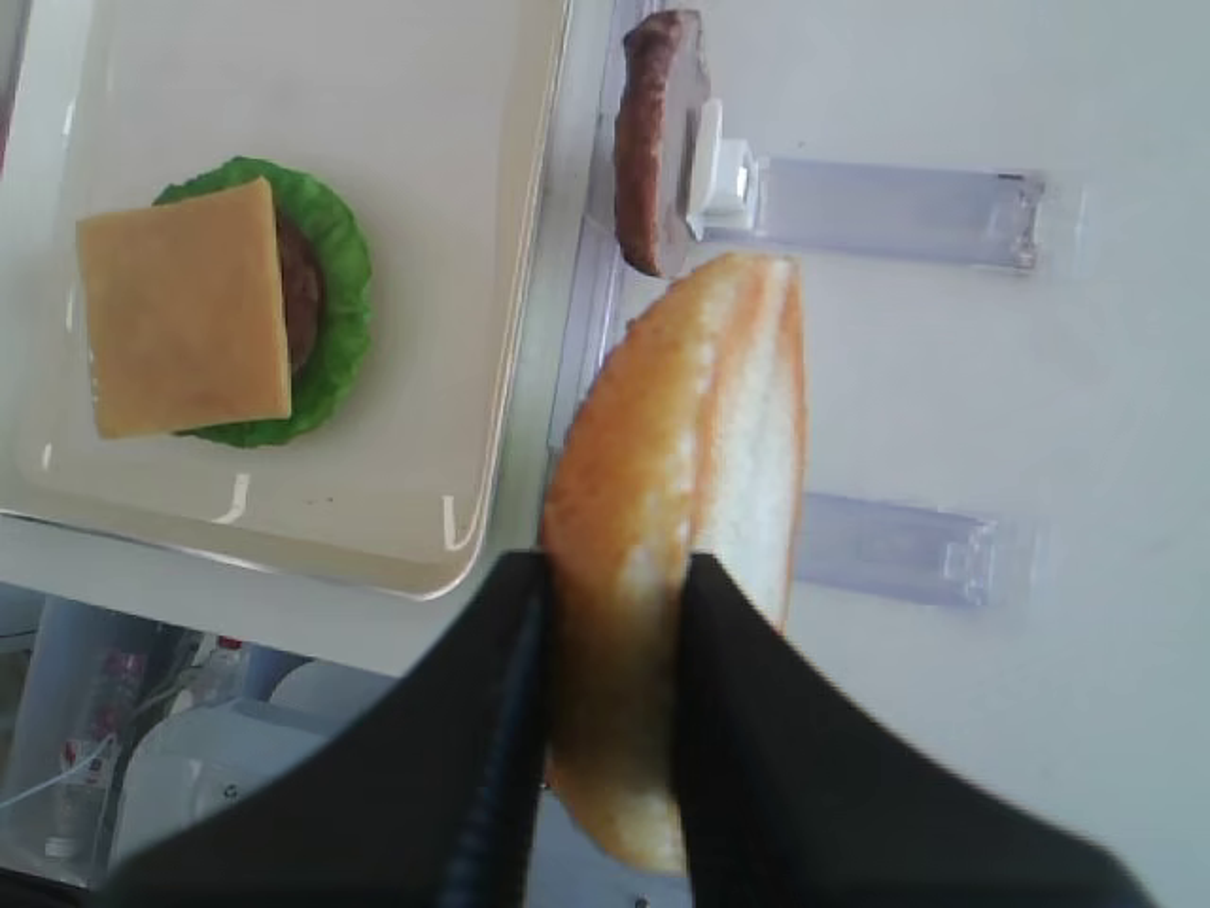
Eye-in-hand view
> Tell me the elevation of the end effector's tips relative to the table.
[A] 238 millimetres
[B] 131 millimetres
A
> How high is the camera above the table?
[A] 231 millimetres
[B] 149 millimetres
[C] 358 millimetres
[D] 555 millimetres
C
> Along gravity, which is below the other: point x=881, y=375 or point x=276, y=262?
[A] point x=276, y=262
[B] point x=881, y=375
B
